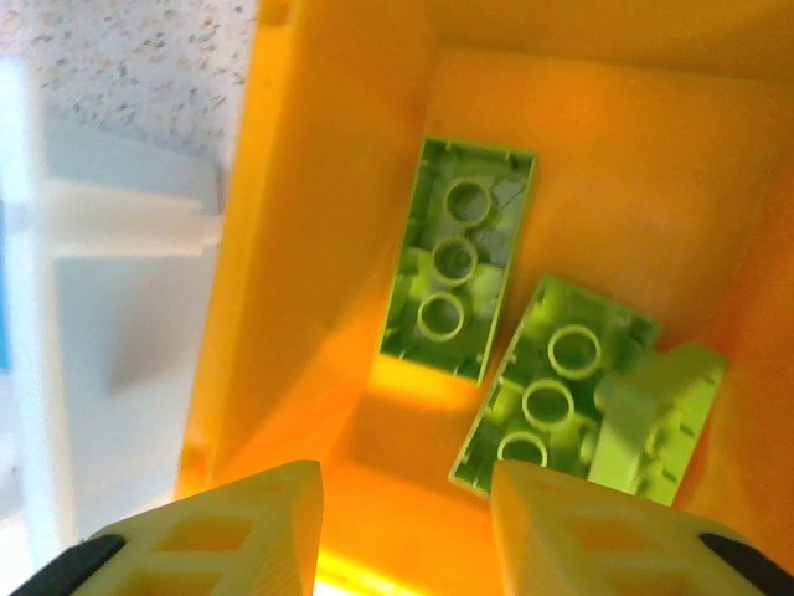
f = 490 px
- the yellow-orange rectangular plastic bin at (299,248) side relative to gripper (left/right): Left
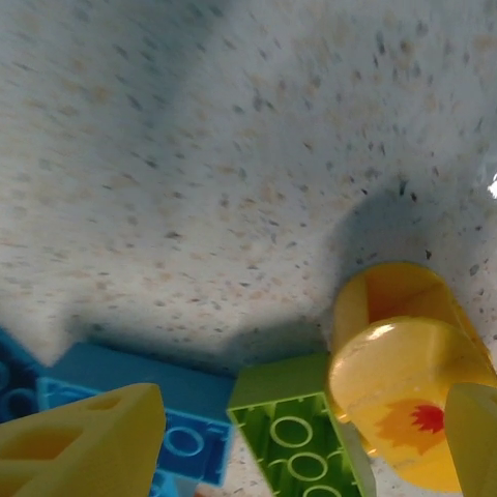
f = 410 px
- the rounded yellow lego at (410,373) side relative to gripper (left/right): Right
